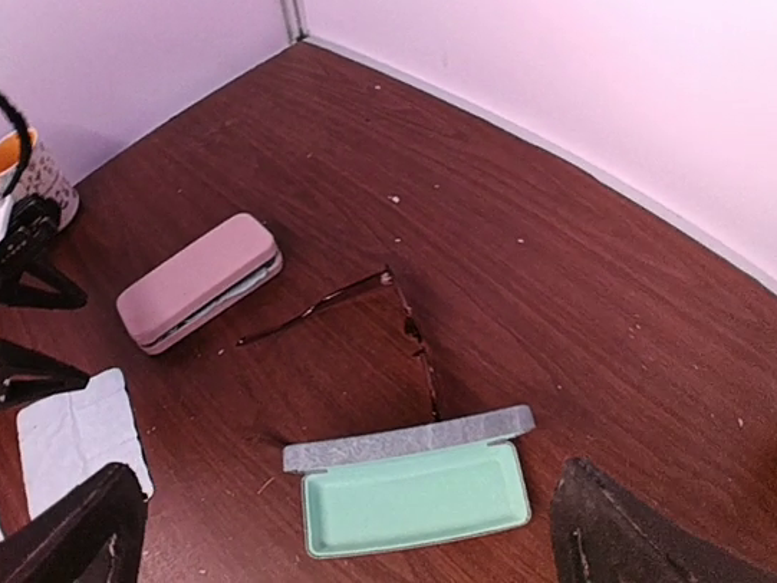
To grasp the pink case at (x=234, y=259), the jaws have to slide left.
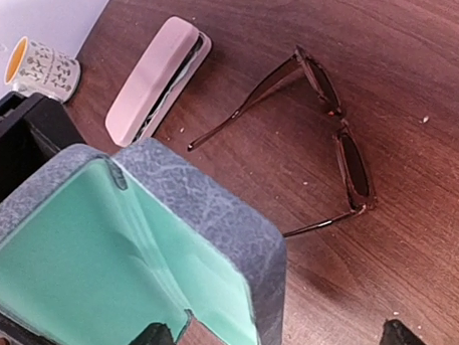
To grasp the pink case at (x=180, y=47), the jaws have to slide left.
